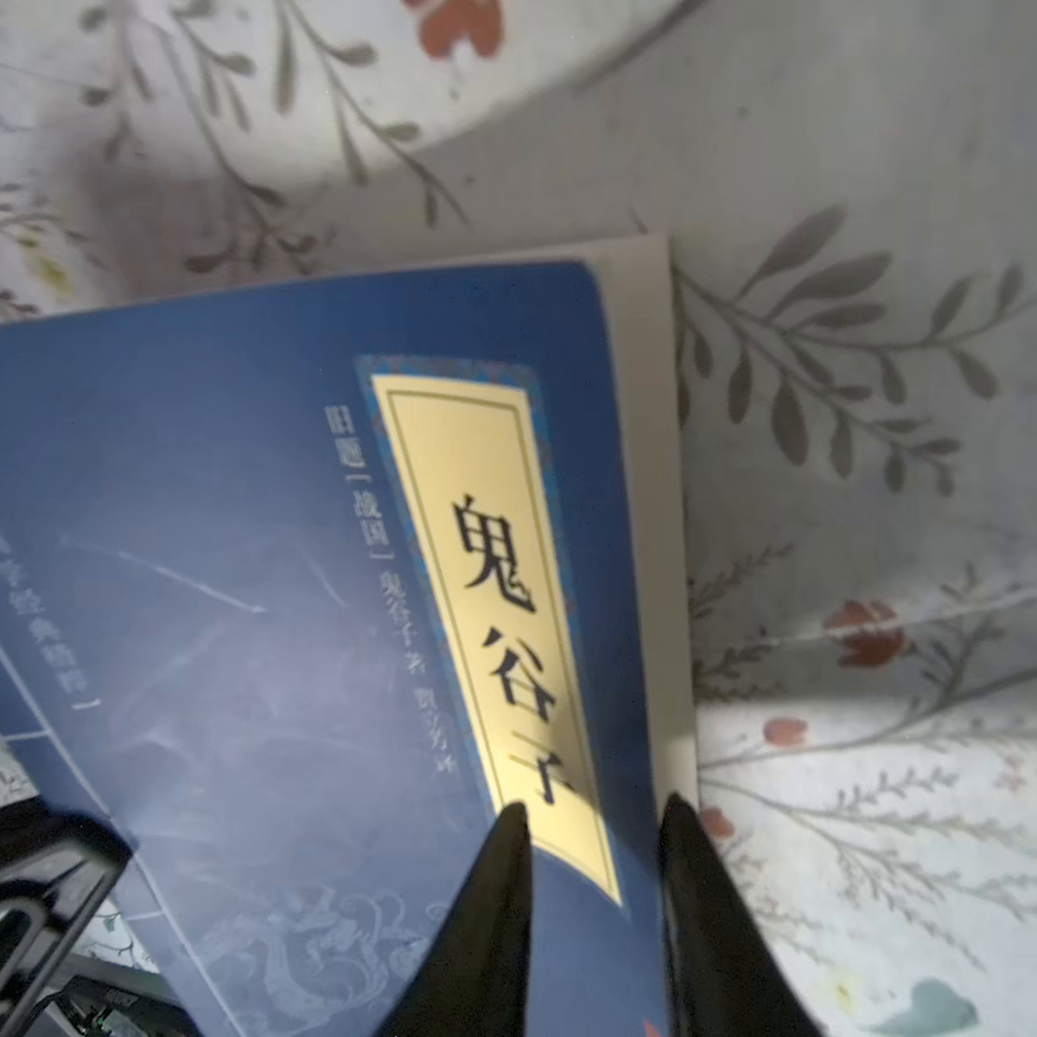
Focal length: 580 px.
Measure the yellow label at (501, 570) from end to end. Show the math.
Real span ~ 7.9 cm
Endpoints: (446, 379), (591, 880)
Span in pixels = sqrt((591 - 446)**2 + (880 - 379)**2) = 522 px
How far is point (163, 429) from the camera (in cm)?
8.7
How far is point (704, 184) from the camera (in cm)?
7.7
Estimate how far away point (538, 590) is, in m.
0.08
